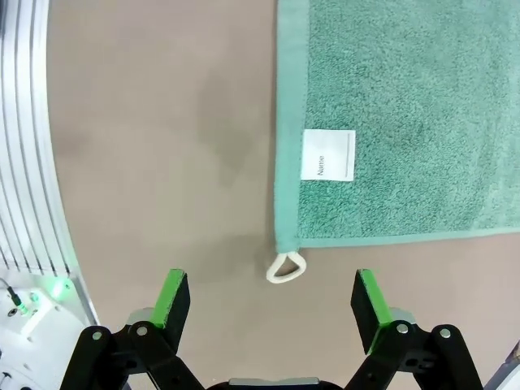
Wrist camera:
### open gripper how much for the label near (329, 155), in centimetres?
3.3 cm

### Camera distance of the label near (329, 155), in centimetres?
17.7 cm

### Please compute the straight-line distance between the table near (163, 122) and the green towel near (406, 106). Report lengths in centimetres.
15.4 cm

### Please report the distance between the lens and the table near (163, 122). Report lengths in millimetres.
167 mm

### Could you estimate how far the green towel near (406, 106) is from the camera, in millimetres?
168 mm

